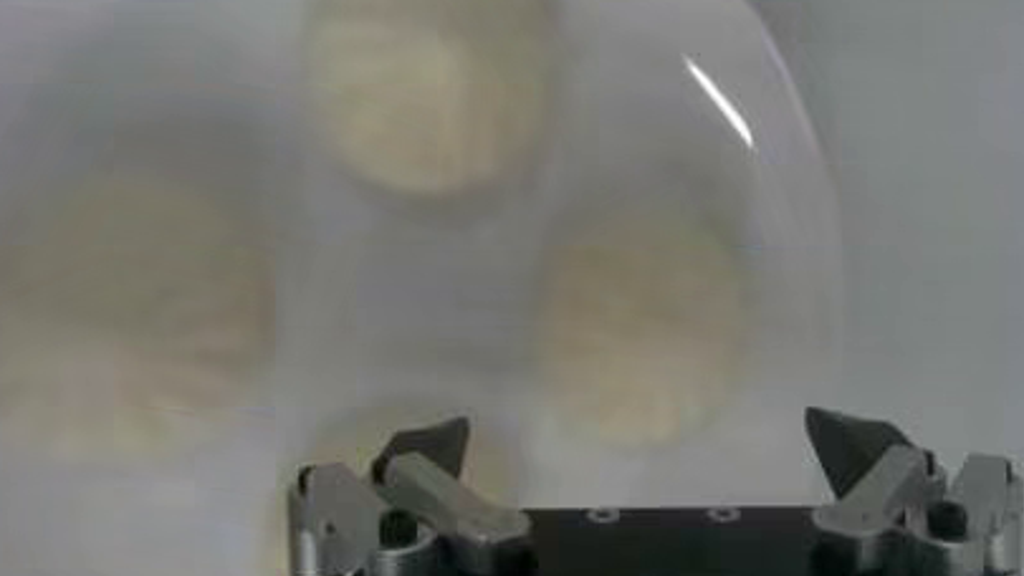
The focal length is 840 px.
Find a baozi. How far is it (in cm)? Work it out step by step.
Pixel: (643, 327)
Edges: (642, 208), (642, 445)
Apparent size = 445 - 208 = 237 px
True size ≈ 8.6 cm
Distance = focal length · true size / apparent size = 840 · 8.6 / 237 = 30.5 cm
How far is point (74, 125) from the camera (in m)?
0.238
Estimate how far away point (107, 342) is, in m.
0.243
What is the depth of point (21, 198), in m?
0.233
